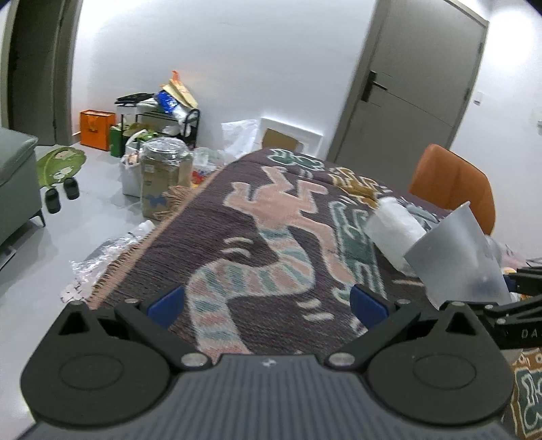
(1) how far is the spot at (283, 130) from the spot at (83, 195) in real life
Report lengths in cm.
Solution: 146 cm.
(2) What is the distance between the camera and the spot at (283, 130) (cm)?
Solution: 168 cm.
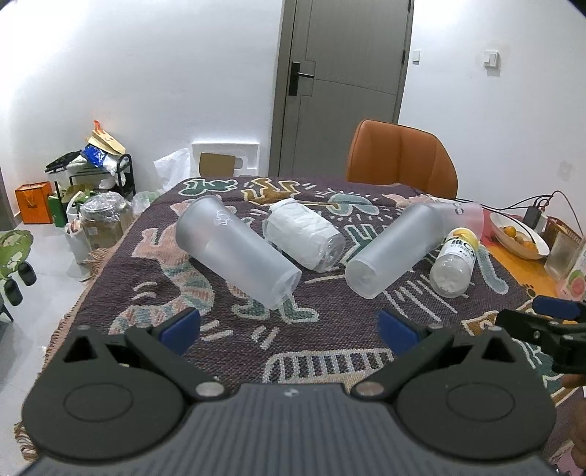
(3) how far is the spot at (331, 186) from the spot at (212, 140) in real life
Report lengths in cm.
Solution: 131 cm.
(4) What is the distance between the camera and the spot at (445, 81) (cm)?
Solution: 113 cm.
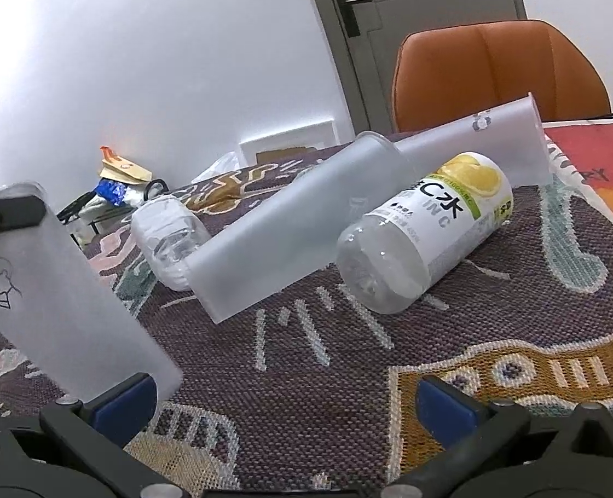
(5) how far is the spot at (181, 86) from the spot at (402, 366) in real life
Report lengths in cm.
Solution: 187 cm.
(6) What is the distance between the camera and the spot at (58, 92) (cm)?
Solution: 183 cm.
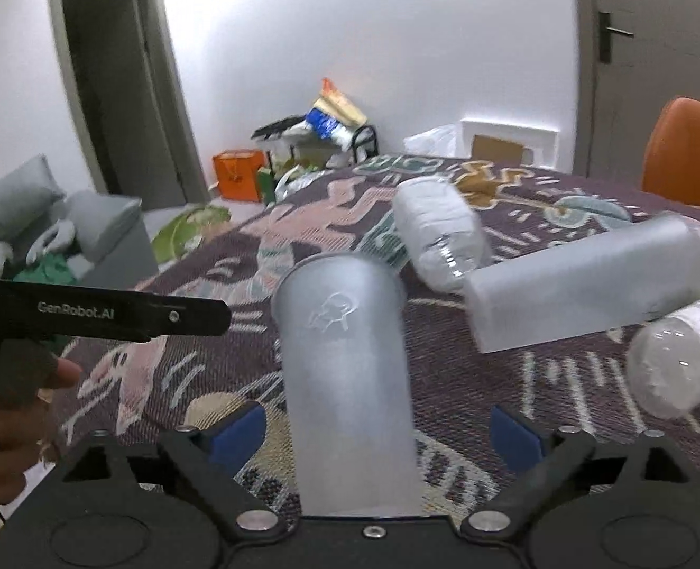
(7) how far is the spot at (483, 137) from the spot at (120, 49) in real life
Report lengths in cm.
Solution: 264 cm.
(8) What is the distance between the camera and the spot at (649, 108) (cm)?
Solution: 114 cm.
